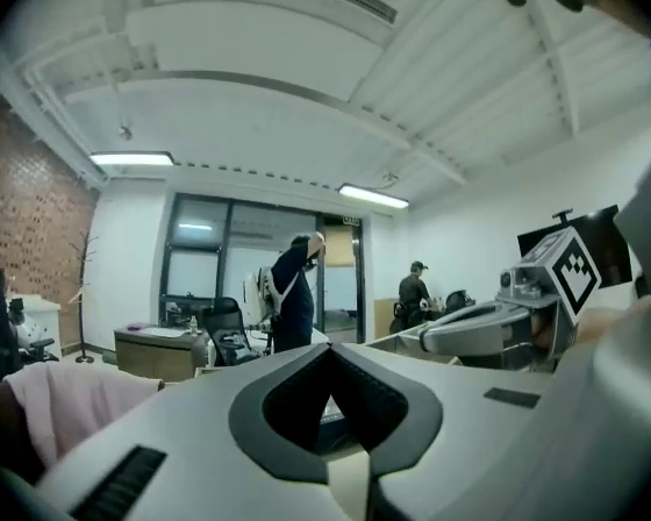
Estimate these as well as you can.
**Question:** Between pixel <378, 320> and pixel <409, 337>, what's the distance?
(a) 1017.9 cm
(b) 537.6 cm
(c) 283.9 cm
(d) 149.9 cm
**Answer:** c

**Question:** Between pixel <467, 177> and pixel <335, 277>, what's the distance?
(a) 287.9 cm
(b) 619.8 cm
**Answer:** a

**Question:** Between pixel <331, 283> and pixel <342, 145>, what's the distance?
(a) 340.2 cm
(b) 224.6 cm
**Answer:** b

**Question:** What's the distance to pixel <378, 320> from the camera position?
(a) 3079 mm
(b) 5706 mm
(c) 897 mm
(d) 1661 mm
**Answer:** a

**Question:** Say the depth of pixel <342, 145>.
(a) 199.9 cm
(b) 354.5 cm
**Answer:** a

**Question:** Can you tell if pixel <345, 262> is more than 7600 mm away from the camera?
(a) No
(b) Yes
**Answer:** a

